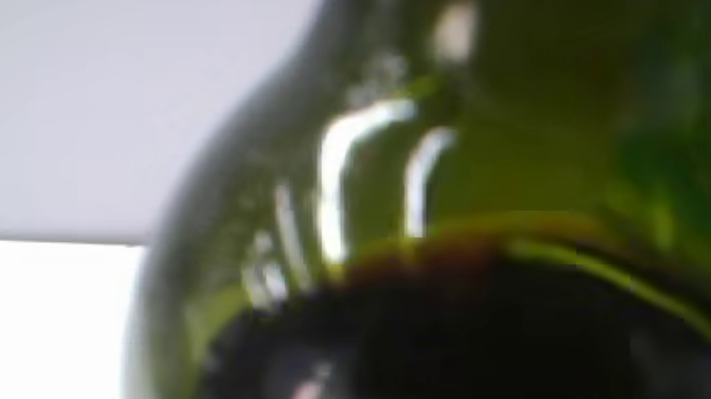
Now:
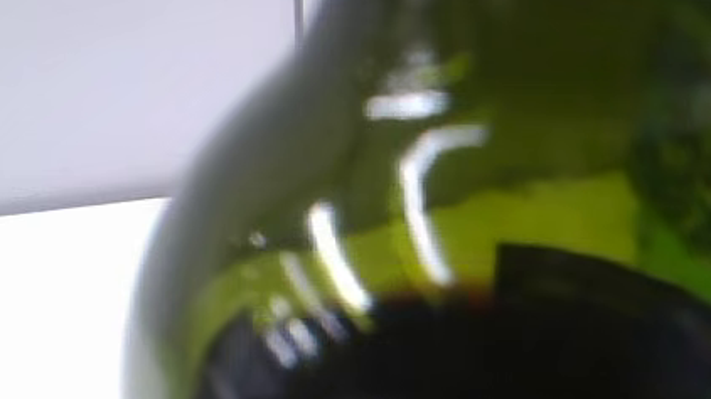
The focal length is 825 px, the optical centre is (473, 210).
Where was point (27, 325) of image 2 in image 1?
[115, 346]
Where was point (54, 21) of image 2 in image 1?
[202, 102]
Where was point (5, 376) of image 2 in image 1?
[83, 385]
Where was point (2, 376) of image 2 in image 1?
[81, 384]
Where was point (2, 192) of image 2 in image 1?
[142, 230]
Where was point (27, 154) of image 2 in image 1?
[166, 202]
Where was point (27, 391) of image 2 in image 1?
out of view
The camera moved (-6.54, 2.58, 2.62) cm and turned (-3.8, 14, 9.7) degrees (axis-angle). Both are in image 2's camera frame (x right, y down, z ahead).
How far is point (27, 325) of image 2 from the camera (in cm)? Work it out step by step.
In image 1: (115, 346)
Lens distortion: small
With the camera's turn undone = (115, 346) rotated by (3.8, -14, -9.7) degrees = (-122, 391)
Shift in x = -122 - 27 = -149 px
Pixels from centre = -122 - 473 = -595 px
Depth = (focal length * move right - pixels from centre * move ahead) / shift = (825 * (-6.54) - (-595) * 2.62) / (-149) = (-5395.5 - (-1558.9)) / (-149) = -3836.6 / (-149) = 25.7 cm
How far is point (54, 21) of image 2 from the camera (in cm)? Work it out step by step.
In image 1: (202, 102)
Lens distortion: small
With the camera's turn undone = (202, 102) rotated by (3.8, -14, -9.7) degrees = (-72, 101)
Shift in x = -72 - 54 = -126 px
Pixels from centre = -72 - 473 = -545 px
Depth = (focal length * move right - pixels from centre * move ahead) / shift = (825 * (-6.54) - (-545) * 2.62) / (-126) = (-5395.5 - (-1427.9)) / (-126) = -3967.6 / (-126) = 31.5 cm
